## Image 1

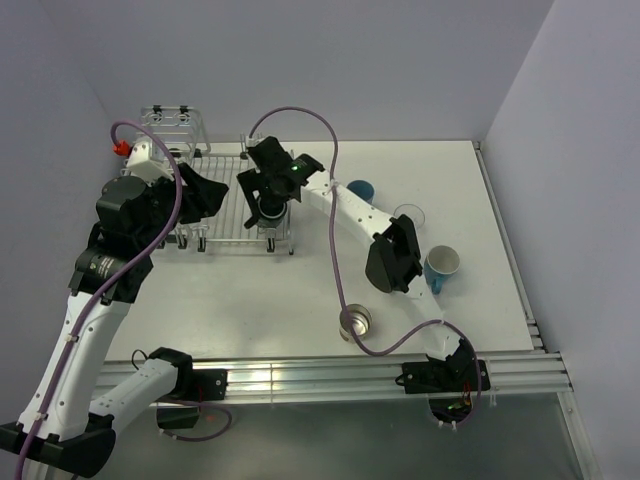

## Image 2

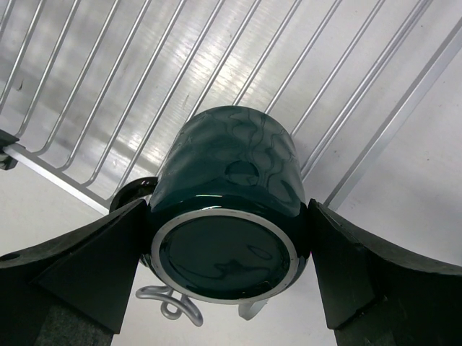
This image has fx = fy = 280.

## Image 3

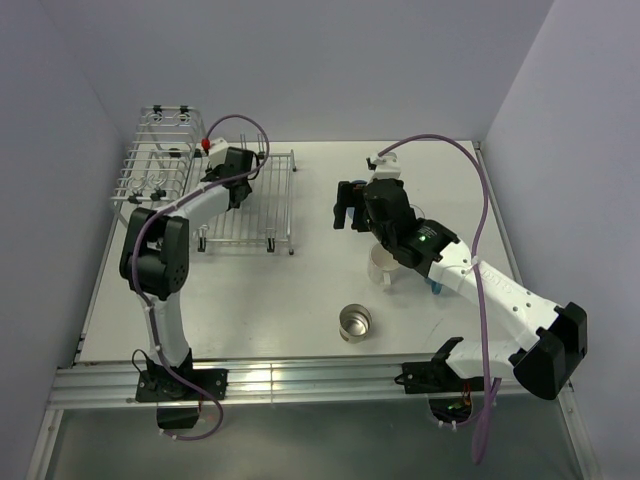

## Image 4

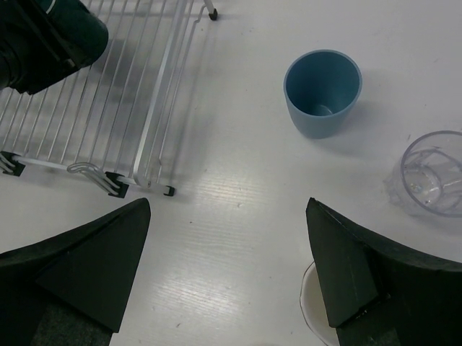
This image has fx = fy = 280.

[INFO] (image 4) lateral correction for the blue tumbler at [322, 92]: right: 113 mm
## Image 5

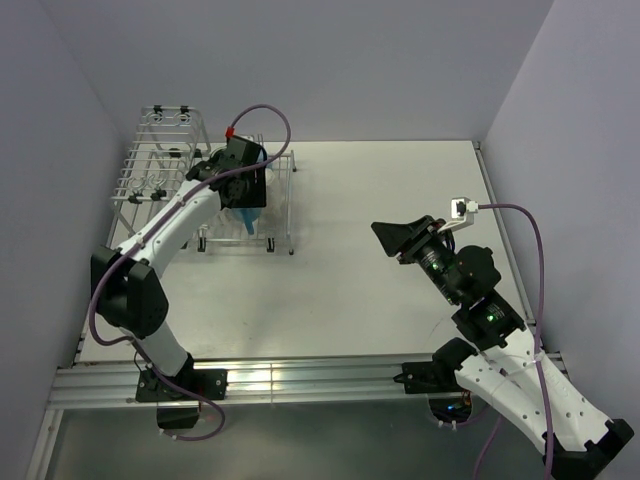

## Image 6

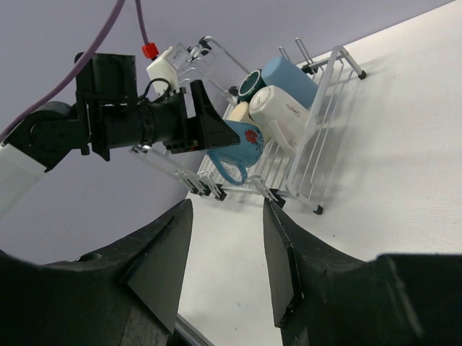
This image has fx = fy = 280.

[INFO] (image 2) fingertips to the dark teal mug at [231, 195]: 40 mm
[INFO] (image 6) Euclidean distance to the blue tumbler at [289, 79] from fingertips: 446 mm
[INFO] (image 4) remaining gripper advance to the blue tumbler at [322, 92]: 229 mm
